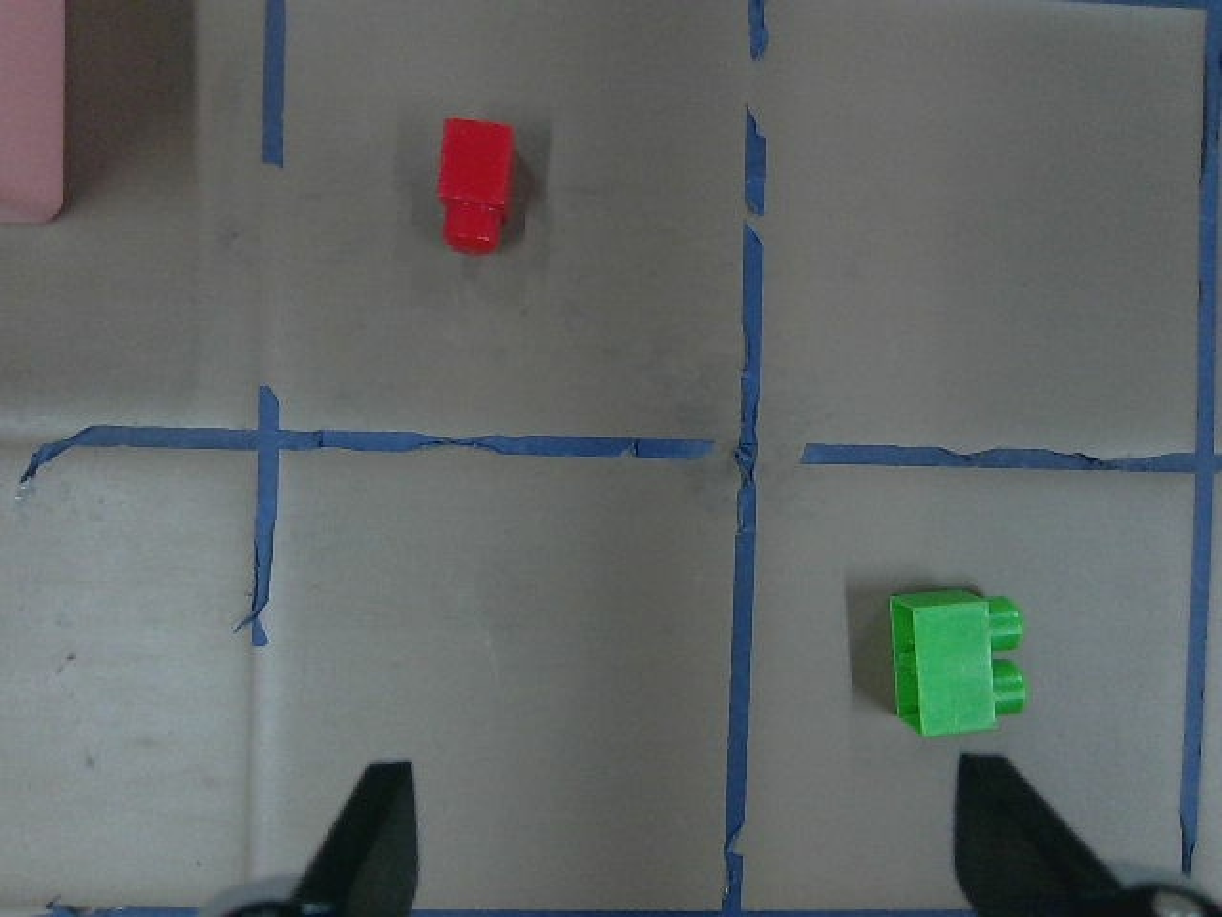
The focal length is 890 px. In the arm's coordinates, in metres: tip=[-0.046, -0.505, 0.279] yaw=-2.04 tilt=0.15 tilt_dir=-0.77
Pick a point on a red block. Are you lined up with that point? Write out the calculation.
Red block: at (478, 148)
Spot straight below the gripper: (615, 593)
Gap right in the picture: about -0.061 m
Gap up in the picture: about 0.210 m
Picture right, in the arm's axes = (cos(yaw), sin(yaw)) = (cos(-2.04), sin(-2.04)) = (-0.452, -0.892)
Picture up, in the arm's axes = (-sin(yaw), cos(yaw)) = (0.892, -0.452)
Move = gap right * picture right + gap up * picture up = -0.061 * (-0.452, -0.892) + 0.210 * (0.892, -0.452) = (0.215, -0.041) m
Goal = tip + move = (-0.046, -0.505) + (0.215, -0.041) = (0.169, -0.546) m
Length of the move = sqrt(0.215^2 + (-0.041)^2) = 0.219 m
Lined up (within 0.02 m)? 0.219 >= 0.02, so no
